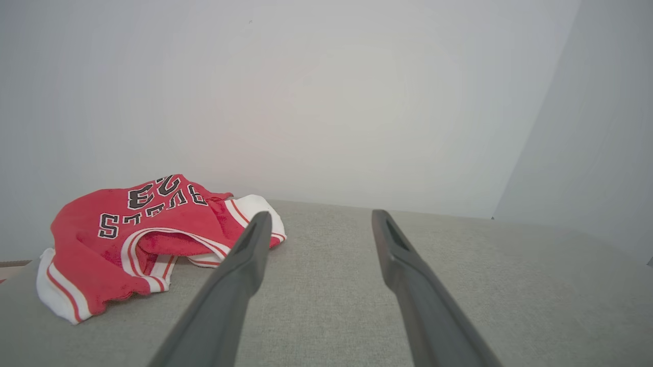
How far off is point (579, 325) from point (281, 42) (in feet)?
2.299

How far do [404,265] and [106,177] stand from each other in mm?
823

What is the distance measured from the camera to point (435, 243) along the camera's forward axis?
0.409 metres

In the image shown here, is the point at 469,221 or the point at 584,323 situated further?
the point at 469,221

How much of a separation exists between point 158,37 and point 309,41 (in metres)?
0.329

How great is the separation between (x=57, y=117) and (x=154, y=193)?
0.430 m

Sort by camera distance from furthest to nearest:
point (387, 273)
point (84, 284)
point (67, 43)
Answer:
point (67, 43) → point (84, 284) → point (387, 273)

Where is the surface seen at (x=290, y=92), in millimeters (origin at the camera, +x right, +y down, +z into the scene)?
(-87, -247, 594)

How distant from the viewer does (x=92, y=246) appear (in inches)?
11.28

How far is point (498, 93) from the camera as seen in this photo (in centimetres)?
63.6

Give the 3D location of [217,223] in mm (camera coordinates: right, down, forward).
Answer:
(-156, 40, 356)

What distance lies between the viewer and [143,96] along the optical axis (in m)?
0.568

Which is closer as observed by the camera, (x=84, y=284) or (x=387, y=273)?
(x=387, y=273)

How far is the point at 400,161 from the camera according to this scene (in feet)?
2.259

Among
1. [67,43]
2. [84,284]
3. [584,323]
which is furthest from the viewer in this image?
[67,43]

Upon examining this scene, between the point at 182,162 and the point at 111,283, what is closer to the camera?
the point at 111,283

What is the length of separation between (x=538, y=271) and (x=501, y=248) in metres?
0.063

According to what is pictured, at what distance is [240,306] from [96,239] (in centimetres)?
35.6

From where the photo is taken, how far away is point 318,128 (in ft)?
2.078

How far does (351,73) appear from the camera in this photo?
1.935ft

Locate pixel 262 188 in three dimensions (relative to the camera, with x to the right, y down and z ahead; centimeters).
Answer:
(-17.4, -1.8, 68.1)

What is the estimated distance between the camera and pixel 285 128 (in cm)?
62.6

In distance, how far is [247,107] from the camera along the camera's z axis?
598 mm
